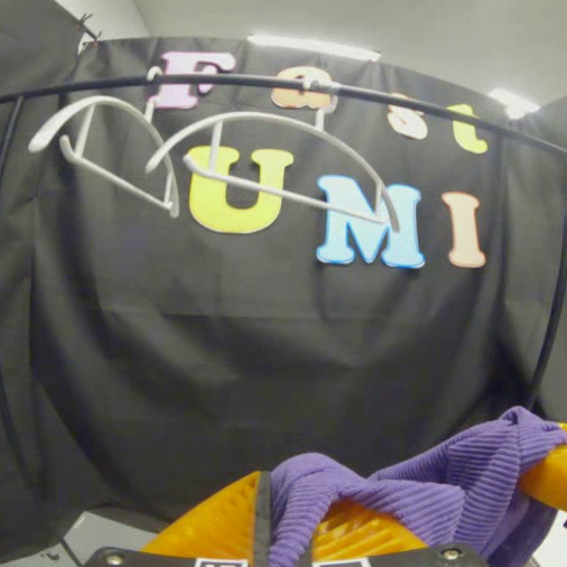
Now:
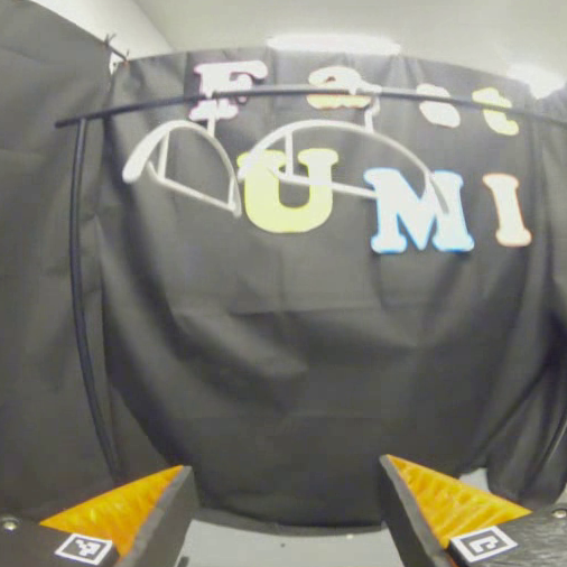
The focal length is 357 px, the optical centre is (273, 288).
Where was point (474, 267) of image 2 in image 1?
[422, 286]
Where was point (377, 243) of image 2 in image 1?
[322, 253]
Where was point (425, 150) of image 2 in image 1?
[384, 161]
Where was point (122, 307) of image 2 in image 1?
[52, 298]
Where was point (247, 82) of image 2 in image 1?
[211, 72]
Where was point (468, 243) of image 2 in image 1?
[419, 261]
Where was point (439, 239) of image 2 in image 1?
[389, 254]
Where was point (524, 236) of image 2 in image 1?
[479, 259]
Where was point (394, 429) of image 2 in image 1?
[325, 448]
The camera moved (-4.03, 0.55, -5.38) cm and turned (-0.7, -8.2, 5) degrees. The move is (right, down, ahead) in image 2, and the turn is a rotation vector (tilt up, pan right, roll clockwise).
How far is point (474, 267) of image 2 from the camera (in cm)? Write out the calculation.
Same point in image 1: (422, 286)
Lens distortion: too large to triangulate
Depth ≈ 99.1 cm
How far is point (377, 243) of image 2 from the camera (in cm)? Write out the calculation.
Same point in image 1: (322, 253)
Lens distortion: too large to triangulate
Depth ≈ 102.5 cm
